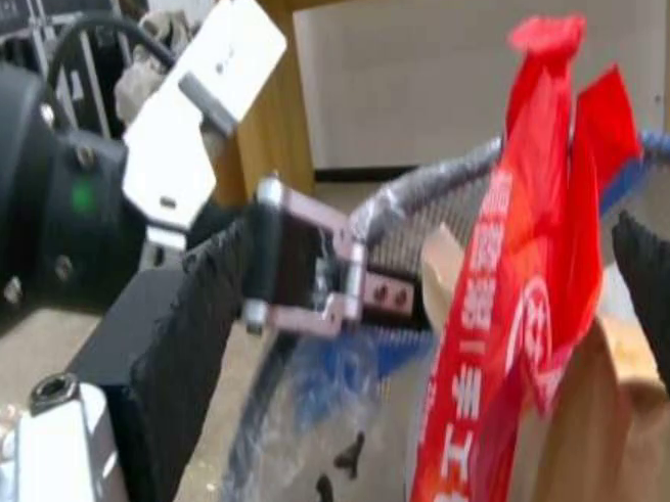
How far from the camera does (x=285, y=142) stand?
200.2 cm

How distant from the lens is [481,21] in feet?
5.53

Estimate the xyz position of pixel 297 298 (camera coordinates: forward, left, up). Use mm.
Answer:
(178, 12, -12)

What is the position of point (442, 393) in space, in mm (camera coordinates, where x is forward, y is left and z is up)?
(152, -34, -33)

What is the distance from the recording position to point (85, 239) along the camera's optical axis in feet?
0.54

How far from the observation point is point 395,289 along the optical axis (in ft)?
0.71

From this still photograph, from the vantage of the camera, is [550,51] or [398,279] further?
[398,279]

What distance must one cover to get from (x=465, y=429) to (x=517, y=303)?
0.108 feet

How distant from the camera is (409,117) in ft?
6.31

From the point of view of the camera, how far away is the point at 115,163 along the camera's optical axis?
17.1 cm

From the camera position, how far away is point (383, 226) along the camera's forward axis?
22.4 cm

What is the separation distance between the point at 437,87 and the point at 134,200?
70.29 inches

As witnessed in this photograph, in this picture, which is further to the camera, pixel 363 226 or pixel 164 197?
pixel 363 226

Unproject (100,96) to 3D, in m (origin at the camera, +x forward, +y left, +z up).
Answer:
(2.816, 1.238, 0.624)

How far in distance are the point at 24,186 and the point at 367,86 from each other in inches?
75.73

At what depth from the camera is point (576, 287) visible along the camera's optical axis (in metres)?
0.15

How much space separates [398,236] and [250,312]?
85mm

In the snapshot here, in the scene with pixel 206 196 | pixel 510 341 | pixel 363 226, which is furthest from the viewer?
pixel 363 226

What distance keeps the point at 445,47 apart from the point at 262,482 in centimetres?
177.8

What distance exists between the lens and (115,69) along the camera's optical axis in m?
2.85

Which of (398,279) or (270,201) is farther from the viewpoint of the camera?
(398,279)

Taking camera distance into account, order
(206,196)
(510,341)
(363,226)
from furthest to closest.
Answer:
(363,226)
(206,196)
(510,341)

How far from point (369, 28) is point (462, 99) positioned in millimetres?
435
